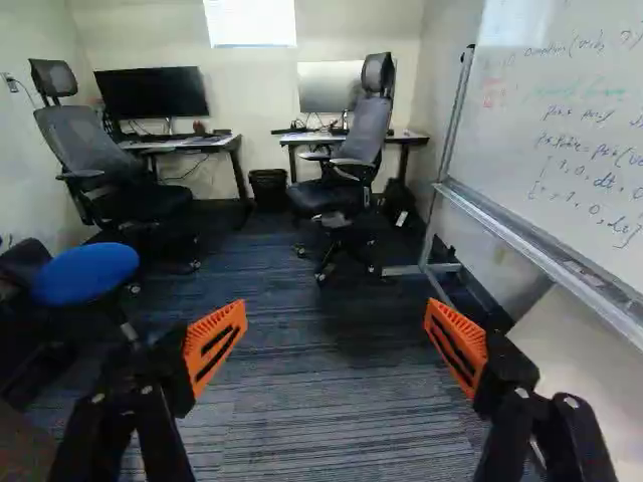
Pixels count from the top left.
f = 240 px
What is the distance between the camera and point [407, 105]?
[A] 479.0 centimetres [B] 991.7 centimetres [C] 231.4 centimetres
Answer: C
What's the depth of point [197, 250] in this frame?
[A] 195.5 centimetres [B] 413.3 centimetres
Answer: A
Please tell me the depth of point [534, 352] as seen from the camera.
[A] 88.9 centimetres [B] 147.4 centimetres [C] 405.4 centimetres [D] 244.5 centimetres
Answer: A
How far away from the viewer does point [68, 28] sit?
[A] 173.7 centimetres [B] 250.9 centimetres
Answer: A
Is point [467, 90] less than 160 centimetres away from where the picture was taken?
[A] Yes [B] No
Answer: A
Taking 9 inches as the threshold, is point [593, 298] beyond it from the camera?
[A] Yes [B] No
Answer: A
